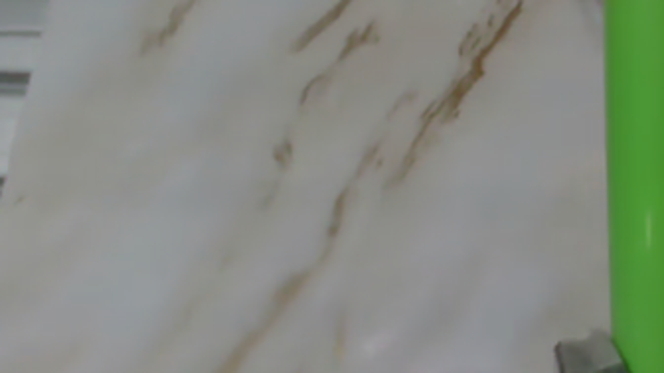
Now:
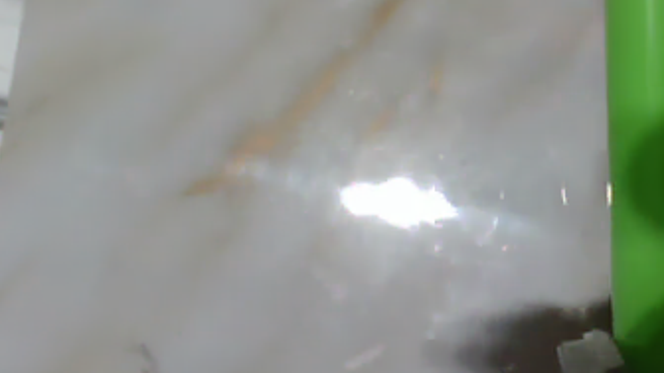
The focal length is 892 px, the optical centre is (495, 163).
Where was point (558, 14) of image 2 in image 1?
[415, 238]
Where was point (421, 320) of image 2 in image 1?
out of view
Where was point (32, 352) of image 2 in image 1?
out of view
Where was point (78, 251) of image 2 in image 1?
out of view
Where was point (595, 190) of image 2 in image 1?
out of view
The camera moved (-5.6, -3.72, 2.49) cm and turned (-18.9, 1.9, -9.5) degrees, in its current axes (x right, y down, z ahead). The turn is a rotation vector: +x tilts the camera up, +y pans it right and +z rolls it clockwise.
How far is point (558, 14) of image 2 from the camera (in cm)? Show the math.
Same point in image 1: (415, 238)
Lens distortion: small
With the camera's turn undone = (415, 238) rotated by (18.9, -1.9, 9.5) degrees = (396, -77)
Shift in x = 396 - 558 = -162 px
Pixels from centre = 396 - 495 = -99 px
Depth = (focal length * move right - pixels from centre * move ahead) / shift = (892 * (-5.6) - (-99) * 2.49) / (-162) = (-4995.2 - (-246.51)) / (-162) = -4748.69 / (-162) = 29.3 cm
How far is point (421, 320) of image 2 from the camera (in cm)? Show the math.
Same point in image 1: out of view, so can't triangulate
Depth ≈ 29.0 cm
